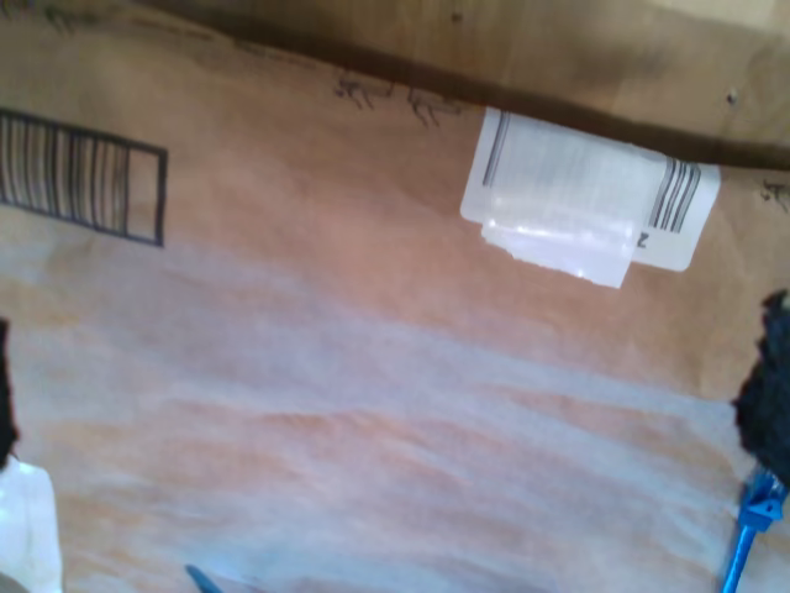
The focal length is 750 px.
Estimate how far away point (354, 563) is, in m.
0.398
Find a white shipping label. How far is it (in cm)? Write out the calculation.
Location: (588, 197)
Edges: (468, 176), (699, 235)
Size in pixels = √((699 − 468)² + (235 − 176)²) = 238 px
True size ≈ 7.7 cm
Depth = focal length × true size / size in pixels = 750 × 7.7 / 238 = 24.3 cm
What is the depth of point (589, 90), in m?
0.309
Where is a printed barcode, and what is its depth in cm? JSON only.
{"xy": [82, 173], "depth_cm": 27.5}
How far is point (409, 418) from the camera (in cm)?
32.8
